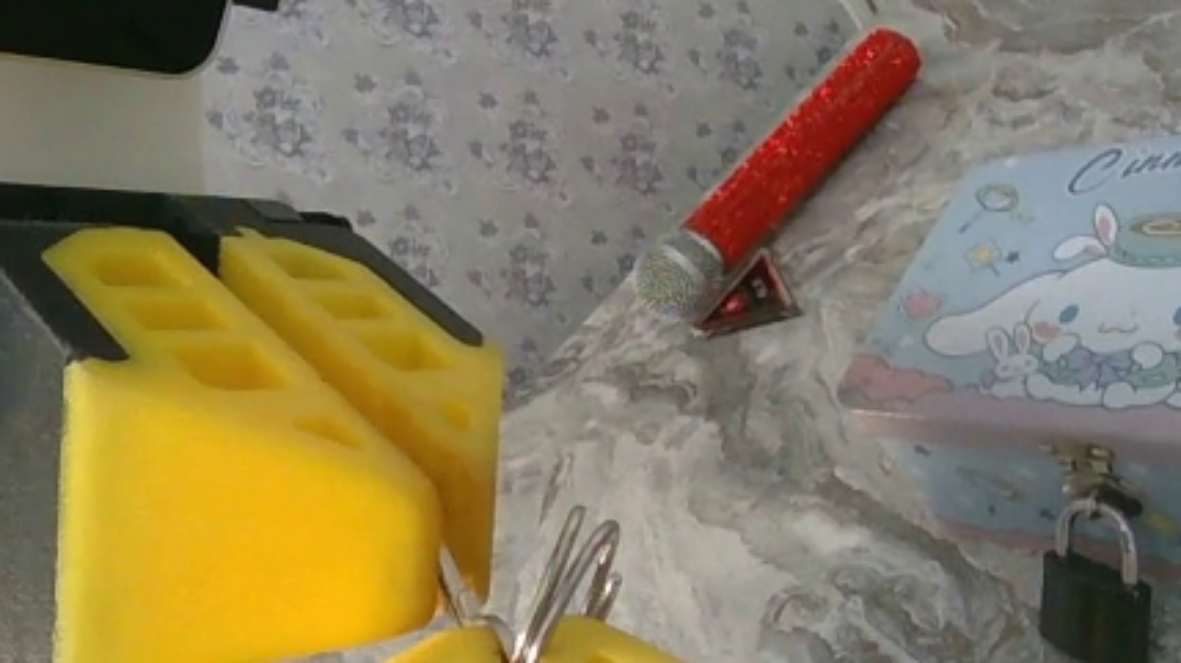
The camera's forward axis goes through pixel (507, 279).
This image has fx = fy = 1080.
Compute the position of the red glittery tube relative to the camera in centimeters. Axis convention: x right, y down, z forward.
(19.2, -9.5, 64.0)
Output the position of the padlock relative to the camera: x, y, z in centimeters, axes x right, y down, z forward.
(17.4, 9.7, 31.7)
